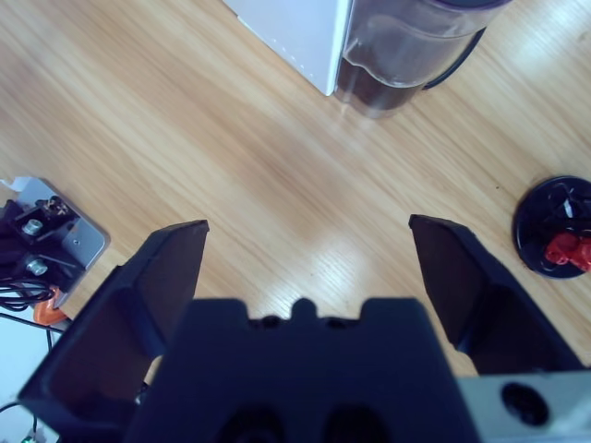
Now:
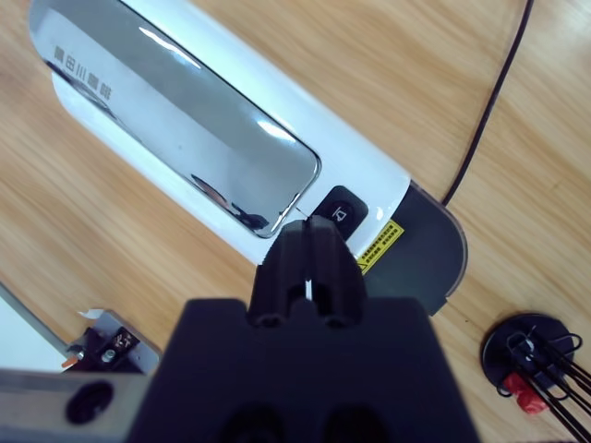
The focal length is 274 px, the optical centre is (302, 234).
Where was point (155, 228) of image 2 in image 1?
[115, 64]
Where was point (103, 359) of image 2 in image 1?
[25, 230]
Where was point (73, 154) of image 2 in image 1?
out of view
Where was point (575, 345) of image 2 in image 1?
out of view
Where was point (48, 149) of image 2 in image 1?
out of view
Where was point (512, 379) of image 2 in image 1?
[557, 243]
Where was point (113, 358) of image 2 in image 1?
[38, 230]
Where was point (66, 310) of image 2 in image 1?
out of view
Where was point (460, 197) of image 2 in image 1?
[490, 37]
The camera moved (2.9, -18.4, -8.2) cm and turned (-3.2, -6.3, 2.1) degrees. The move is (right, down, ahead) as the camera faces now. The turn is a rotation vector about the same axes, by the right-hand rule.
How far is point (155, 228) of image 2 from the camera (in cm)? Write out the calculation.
In image 1: (115, 64)
Lens distortion: small
Without the rotation = (115, 64) rotated by (3.2, 6.3, -2.1) degrees = (145, 61)
Shift in y = 61 - 228 = -167 px
Pixels from centre = 61 - 234 = -173 px
Depth = (focal length * move down - pixels from centre * move ahead) / shift = (274 * (-18.4) - (-173) * (-8.2)) / (-167) = (-5041.6 - 1418.6) / (-167) = -6460.2 / (-167) = 38.7 cm
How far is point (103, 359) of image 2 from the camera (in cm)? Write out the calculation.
In image 1: (25, 230)
Lens distortion: too large to triangulate
Depth by eye: about 37.7 cm
